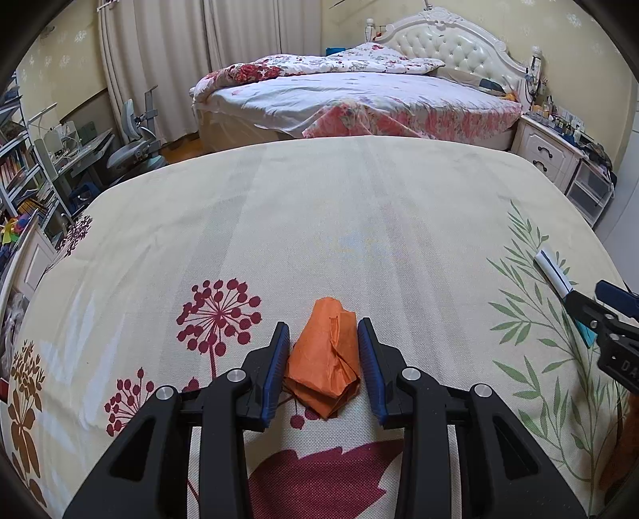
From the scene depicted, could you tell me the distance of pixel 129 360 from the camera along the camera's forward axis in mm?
113

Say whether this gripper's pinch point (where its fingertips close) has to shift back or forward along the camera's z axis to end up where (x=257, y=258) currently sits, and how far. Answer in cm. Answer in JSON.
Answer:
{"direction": "forward", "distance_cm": 3.2}

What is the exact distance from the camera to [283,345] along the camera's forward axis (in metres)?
0.101

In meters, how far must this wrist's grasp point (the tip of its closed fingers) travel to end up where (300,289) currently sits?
0.030

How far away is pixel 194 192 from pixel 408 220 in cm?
21.4

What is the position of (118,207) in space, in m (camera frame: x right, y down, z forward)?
(-0.272, -0.080, 0.234)

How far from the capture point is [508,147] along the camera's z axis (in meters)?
1.206

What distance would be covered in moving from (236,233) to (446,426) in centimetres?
17.8

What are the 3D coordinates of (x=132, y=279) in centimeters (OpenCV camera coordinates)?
(-15.5, 0.9, 15.5)

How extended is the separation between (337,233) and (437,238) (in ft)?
0.248

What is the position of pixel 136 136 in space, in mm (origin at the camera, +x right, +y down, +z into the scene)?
(-1485, -1045, 1310)

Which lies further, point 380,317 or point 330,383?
point 380,317

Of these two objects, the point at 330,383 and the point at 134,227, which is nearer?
the point at 330,383

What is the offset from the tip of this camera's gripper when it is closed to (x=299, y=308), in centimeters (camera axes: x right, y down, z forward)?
(-1.3, -1.2, 0.7)

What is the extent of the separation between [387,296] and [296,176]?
0.153 m

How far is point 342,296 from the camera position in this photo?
5.58 inches

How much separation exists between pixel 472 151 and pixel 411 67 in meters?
1.624

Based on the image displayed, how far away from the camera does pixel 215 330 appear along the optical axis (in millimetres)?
129

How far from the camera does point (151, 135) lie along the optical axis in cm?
139.7

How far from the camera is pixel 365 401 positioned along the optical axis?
0.103m

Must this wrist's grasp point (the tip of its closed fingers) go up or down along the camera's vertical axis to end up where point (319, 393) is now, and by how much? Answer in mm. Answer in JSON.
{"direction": "down", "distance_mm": 20}

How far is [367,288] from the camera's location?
14.4 cm

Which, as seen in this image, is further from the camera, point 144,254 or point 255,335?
point 144,254

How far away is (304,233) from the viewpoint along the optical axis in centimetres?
17.6

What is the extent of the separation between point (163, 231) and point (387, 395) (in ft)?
0.718

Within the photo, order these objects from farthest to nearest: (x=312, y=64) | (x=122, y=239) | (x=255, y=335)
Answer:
1. (x=312, y=64)
2. (x=122, y=239)
3. (x=255, y=335)

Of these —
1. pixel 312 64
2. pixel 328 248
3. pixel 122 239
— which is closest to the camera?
pixel 328 248
